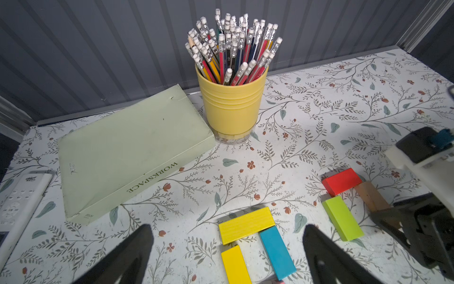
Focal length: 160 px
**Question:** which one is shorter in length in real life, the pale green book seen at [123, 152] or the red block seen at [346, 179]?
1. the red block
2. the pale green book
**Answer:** 1

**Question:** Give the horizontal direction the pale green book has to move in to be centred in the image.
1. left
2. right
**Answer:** 2

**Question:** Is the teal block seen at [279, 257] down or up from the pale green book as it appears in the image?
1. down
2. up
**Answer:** 1

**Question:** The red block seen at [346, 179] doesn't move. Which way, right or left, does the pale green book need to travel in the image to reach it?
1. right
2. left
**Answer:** 1

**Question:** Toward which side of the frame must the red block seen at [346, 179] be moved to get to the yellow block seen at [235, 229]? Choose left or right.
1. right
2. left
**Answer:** 2

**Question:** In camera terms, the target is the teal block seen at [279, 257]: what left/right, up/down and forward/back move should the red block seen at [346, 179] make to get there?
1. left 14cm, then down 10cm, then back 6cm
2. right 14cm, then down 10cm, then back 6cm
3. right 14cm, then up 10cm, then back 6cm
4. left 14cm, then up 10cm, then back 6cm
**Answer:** 1

